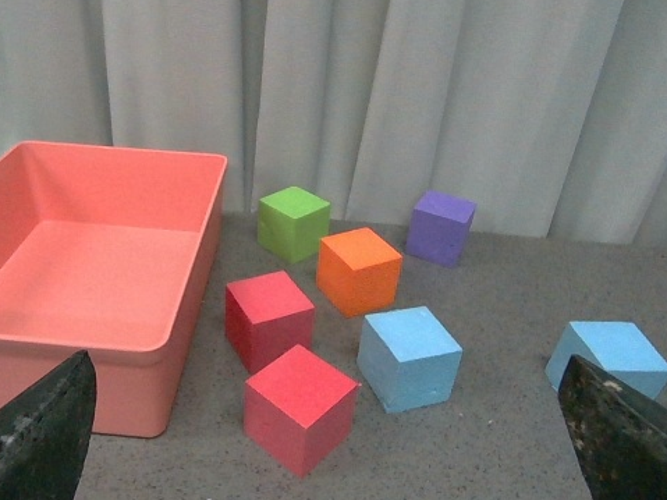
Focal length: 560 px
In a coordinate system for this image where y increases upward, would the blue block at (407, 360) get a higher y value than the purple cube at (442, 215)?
no
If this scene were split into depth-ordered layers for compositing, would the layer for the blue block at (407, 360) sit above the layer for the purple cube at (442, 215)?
yes
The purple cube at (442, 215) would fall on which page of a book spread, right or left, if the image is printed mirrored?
left
